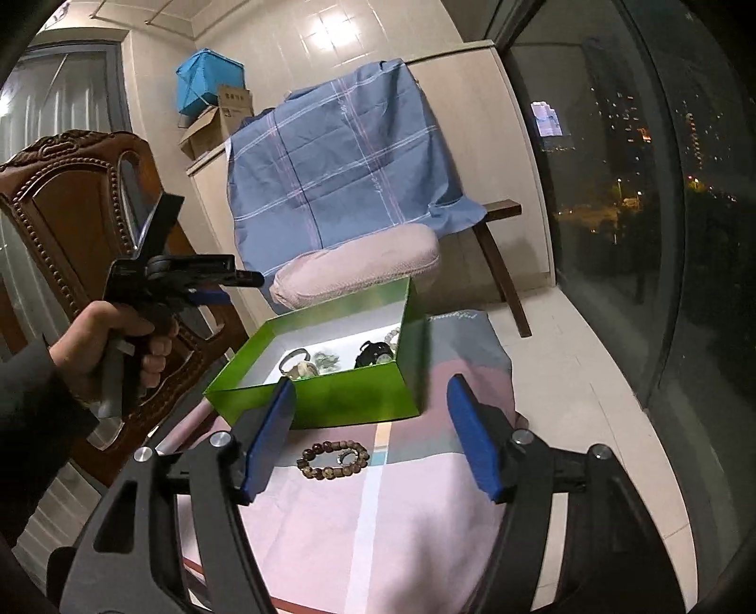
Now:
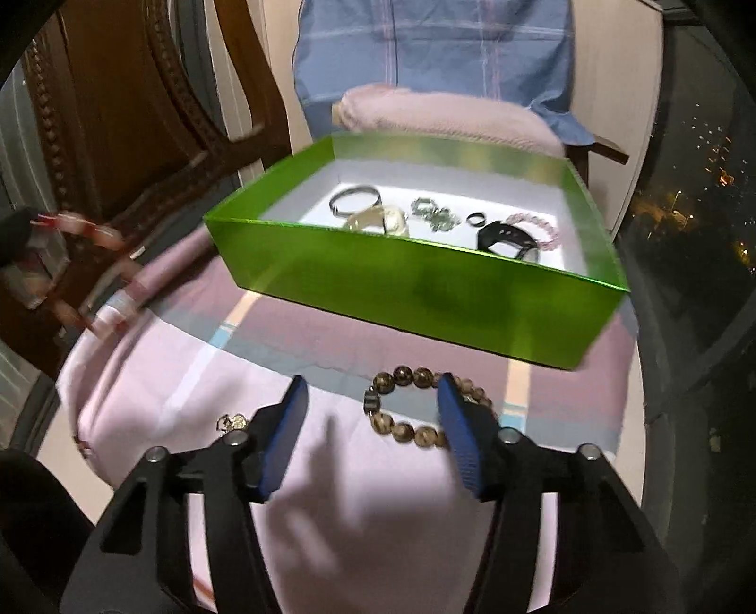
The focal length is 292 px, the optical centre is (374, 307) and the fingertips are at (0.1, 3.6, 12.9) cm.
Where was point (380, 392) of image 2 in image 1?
[307, 458]
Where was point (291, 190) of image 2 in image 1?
[254, 363]
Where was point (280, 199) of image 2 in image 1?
[249, 370]
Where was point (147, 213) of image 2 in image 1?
[168, 394]
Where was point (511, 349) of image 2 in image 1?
[380, 417]
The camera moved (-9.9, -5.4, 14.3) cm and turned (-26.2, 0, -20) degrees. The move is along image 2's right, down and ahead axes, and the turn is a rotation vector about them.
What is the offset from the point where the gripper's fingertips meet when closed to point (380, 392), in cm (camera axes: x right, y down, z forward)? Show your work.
Same point in image 1: (307, 458)
Lens distortion: too large to triangulate
Depth by eye ≈ 15.9 cm
Right of the camera ≈ 0.4 cm
Down from the camera ≈ 4.8 cm
From the fingertips = (right, down, depth) − fingertips = (0.4, 4.8, 15.9) − (0.1, 3.6, 12.9) = (0.3, 1.2, 3.0) cm
Would the fingertips close on that exact spot? no
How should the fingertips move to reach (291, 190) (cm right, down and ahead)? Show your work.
Same point in image 1: (254, 363)
Lens distortion: too large to triangulate
Depth by eye ≈ 27.3 cm
Right of the camera ≈ -8.4 cm
Down from the camera ≈ -12.0 cm
From the fingertips = (right, down, depth) − fingertips = (-8.4, -12.0, 27.3) − (0.1, 3.6, 12.9) = (-8.5, -15.6, 14.4) cm
Would the fingertips close on that exact spot? no
